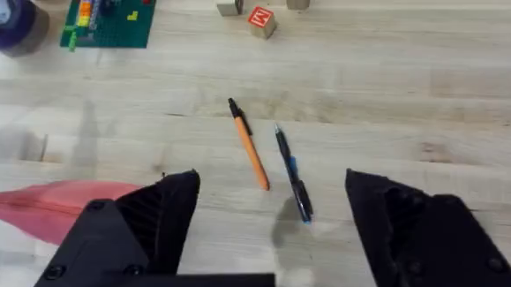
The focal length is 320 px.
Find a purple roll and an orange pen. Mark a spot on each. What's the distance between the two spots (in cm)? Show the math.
Purple roll: pixel (13, 18), depth ≈ 51.7 cm
Orange pen: pixel (251, 154), depth ≈ 45.1 cm
Difference in the image plane ≈ 44.2 cm
Depth difference = 51.7 - 45.1 = 6.6 cm
Distance = √(difference in the image plane² + depth difference²) = √(44.2² + 6.6²) = 44.7 cm
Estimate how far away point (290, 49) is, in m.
0.488
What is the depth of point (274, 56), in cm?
48.9
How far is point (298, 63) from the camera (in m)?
0.480
